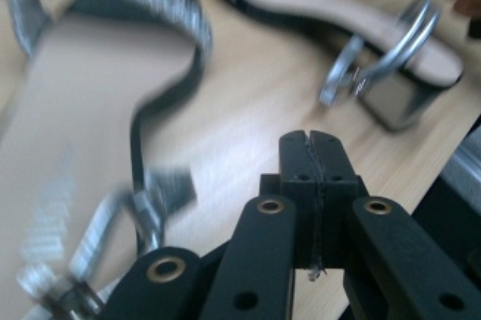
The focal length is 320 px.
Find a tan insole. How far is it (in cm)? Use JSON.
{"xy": [106, 63], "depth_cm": 17.6}
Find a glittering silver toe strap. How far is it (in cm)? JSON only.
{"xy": [170, 5], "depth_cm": 17.8}
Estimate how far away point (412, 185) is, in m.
0.222
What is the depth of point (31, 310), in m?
0.119
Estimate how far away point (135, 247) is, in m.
0.134
